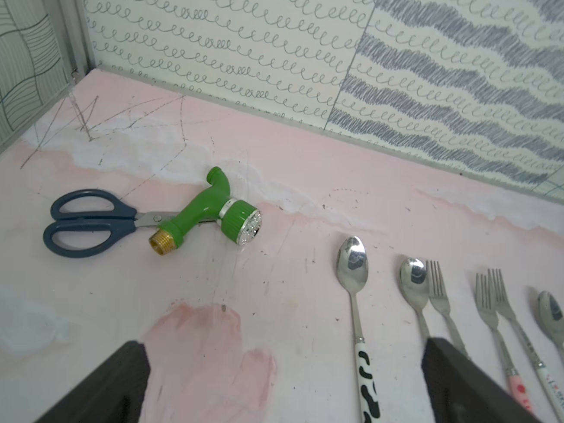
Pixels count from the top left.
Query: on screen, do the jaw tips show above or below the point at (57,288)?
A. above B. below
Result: B
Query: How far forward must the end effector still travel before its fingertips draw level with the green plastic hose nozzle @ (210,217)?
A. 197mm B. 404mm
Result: A
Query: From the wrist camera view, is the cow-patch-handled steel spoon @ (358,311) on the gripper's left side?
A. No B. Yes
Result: A
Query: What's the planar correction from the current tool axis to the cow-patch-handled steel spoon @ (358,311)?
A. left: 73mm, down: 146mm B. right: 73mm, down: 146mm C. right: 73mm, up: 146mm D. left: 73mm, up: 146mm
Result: B
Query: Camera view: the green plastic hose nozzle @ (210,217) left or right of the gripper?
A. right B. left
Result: B
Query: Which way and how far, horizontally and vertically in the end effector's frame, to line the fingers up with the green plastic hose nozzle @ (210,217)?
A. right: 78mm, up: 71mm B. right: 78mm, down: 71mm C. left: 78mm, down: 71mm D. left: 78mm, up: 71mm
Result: C
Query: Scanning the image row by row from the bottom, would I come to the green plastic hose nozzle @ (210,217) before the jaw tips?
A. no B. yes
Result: A
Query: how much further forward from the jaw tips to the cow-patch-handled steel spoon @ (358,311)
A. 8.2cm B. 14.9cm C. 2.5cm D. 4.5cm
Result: B
